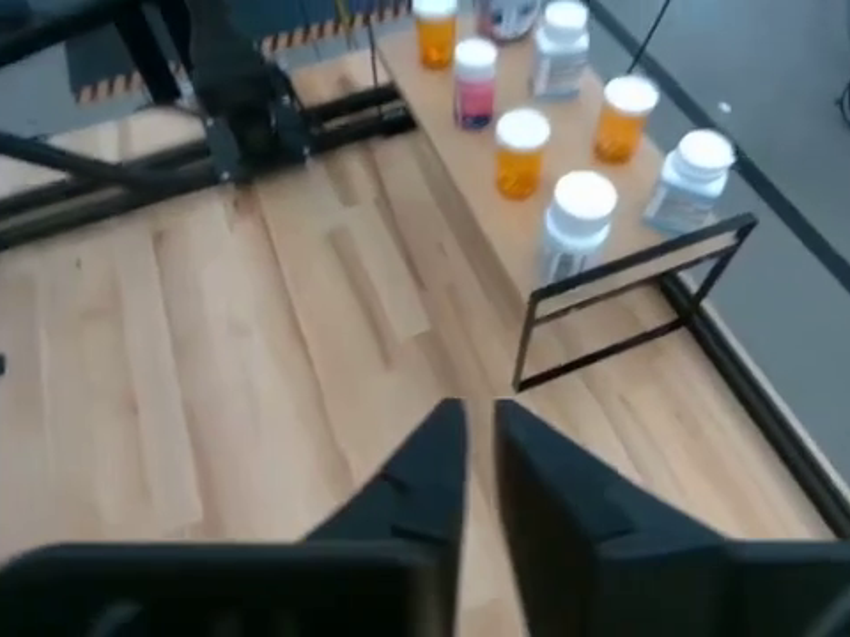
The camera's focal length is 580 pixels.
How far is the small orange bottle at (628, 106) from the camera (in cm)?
48.9
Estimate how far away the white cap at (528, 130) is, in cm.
48.2
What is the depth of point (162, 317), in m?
0.650
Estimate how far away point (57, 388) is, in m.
0.612
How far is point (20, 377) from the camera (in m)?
0.620
